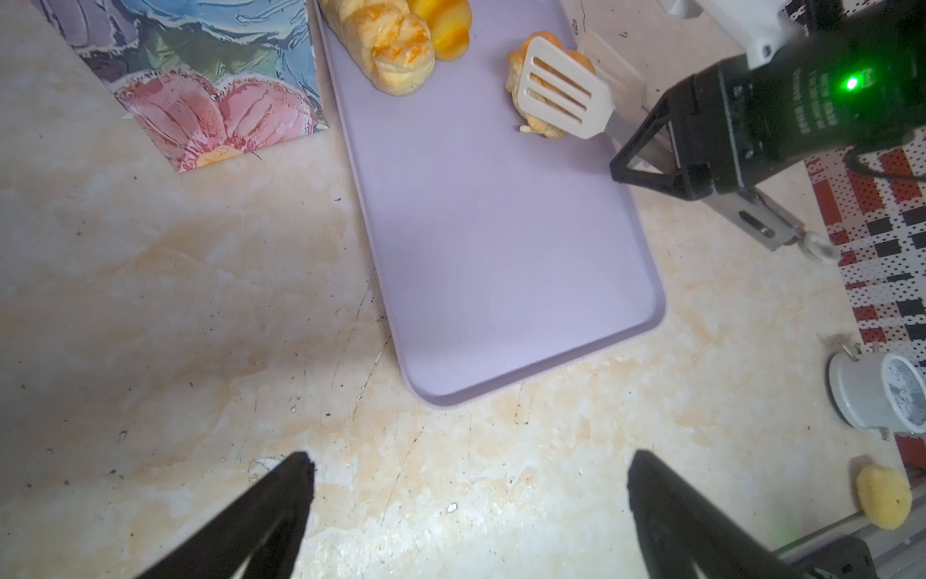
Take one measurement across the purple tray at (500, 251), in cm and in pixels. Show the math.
Physical size ~ 29.4 cm
Edge pixels: (463, 55), (542, 371)
Size in pixels = sqrt((542 - 463)**2 + (371 - 55)**2) = 326 px
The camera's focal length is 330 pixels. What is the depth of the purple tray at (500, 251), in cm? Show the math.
Distance from the camera = focal length * physical size / size in pixels = 330 * 29.4 / 326 = 29.8 cm
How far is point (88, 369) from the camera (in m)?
0.194
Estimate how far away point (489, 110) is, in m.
0.320
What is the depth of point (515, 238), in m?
0.299
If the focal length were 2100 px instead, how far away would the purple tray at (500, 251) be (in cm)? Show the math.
Distance from the camera = focal length * physical size / size in pixels = 2100 * 29.4 / 326 = 189.4 cm
